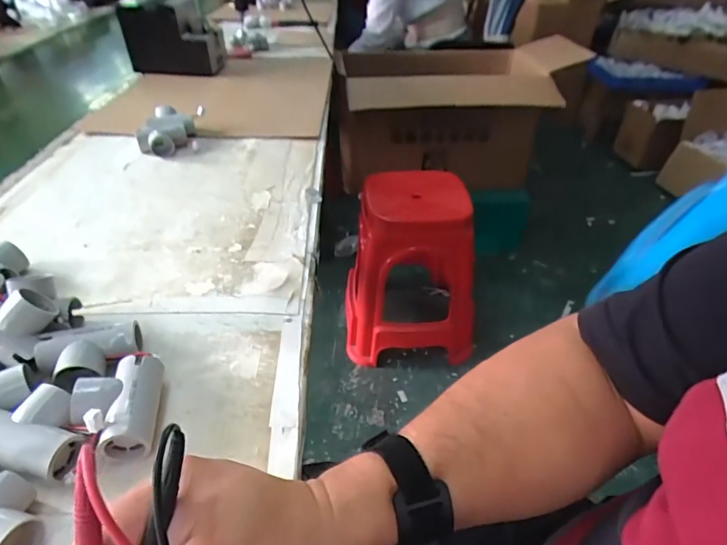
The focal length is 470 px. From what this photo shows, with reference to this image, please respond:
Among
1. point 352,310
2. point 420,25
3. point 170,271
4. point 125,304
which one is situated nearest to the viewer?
point 125,304

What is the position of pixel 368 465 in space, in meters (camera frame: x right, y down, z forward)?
(0.003, 0.112, 0.271)

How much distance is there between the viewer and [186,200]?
62.0 centimetres

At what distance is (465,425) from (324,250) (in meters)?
1.722

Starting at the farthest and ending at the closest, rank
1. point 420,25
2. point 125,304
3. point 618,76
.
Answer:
point 618,76 → point 420,25 → point 125,304

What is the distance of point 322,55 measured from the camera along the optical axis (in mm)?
1219

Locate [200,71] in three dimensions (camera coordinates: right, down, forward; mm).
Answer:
(-381, -470, 1096)

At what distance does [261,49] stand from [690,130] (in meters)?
2.026

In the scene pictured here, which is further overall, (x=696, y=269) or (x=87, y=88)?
(x=87, y=88)

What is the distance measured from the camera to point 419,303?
166.3 cm

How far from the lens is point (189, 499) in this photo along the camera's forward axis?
0.738 feet

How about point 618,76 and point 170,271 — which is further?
point 618,76

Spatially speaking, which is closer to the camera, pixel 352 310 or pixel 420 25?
pixel 352 310

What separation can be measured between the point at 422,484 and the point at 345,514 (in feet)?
0.163

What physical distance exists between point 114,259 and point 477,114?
124.6cm

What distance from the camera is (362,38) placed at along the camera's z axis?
1.794m

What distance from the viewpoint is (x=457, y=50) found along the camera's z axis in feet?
6.064

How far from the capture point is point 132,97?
98.1 centimetres

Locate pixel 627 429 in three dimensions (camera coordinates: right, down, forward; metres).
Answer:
(0.171, 0.102, 0.304)

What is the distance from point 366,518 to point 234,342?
0.223m

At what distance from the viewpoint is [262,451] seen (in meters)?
0.341

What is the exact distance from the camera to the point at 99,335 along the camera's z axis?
38.6 cm

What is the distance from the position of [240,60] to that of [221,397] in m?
1.033
